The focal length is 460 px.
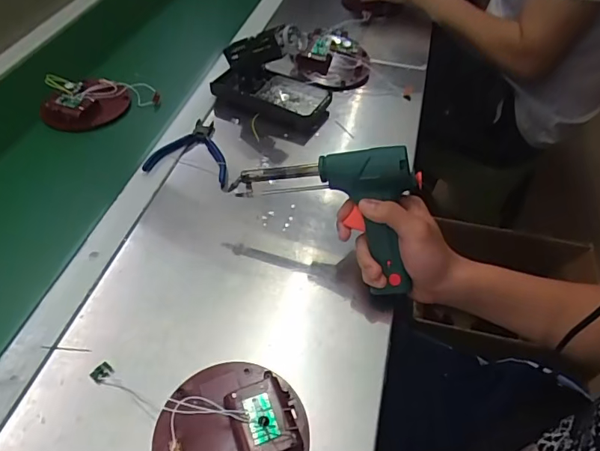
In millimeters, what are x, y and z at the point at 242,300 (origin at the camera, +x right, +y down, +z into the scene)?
(-59, 76, 469)

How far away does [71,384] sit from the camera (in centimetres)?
40.6

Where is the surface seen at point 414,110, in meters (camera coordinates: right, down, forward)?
(0.180, -0.180, 0.726)

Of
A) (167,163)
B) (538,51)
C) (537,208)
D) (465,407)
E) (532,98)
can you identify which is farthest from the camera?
(537,208)

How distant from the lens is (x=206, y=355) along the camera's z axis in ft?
1.398

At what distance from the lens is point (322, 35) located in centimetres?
74.9

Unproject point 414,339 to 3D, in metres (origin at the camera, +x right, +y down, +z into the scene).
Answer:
(0.152, 0.152, 0.617)

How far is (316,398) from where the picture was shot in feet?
1.306

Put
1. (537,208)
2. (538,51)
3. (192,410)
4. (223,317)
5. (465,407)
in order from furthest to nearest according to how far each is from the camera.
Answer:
(537,208) → (538,51) → (465,407) → (223,317) → (192,410)

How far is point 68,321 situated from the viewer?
1.469 ft

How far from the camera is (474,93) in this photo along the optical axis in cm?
94.7

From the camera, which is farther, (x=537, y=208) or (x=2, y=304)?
(x=537, y=208)

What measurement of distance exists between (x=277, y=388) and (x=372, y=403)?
8.4 centimetres

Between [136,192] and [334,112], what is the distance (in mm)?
297

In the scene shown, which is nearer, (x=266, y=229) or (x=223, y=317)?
(x=223, y=317)

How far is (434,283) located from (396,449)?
182 millimetres

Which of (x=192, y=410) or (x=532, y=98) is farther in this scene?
(x=532, y=98)

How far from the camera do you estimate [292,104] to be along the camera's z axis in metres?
0.674

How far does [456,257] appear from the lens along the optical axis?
1.464 ft

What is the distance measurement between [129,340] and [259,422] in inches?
5.99

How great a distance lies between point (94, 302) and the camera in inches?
18.24

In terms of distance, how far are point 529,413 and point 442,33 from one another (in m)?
0.640

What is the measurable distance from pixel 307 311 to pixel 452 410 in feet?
0.708
